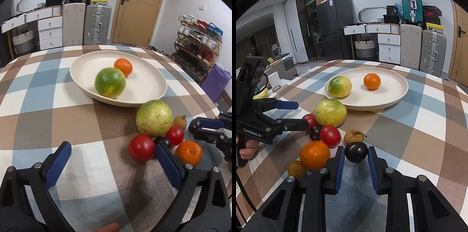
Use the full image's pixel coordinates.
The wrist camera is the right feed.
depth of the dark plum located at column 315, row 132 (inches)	6.3
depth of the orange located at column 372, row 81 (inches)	9.1
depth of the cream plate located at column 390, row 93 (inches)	9.4
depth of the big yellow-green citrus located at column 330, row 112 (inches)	6.1
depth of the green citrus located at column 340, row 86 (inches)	8.3
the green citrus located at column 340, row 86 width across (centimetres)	5.1
